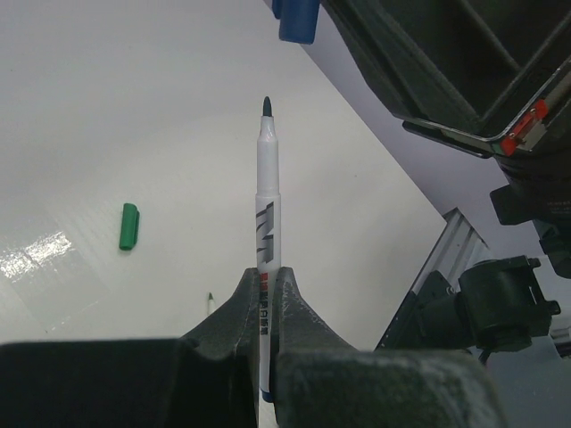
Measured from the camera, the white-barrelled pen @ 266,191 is 13.2 centimeters away.
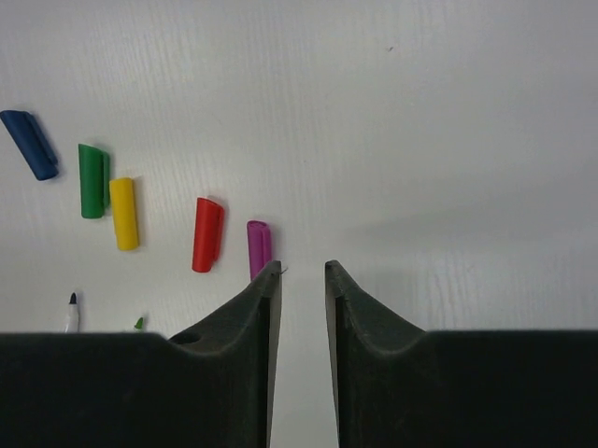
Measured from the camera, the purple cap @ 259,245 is 19.8 centimeters away.
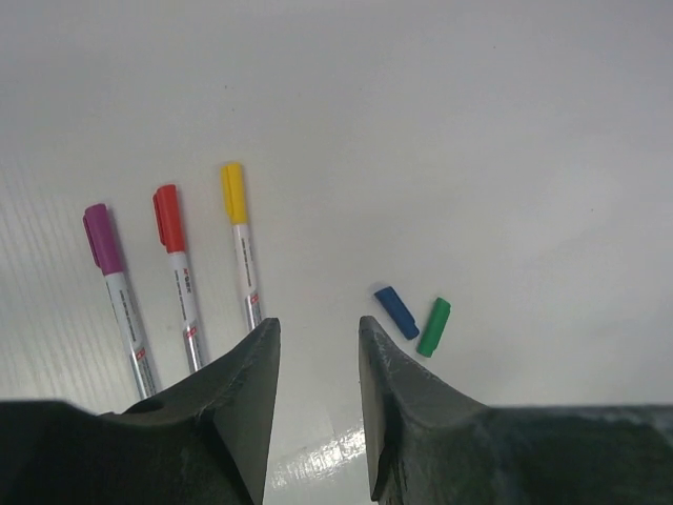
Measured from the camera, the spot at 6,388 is 22.2 centimeters away.
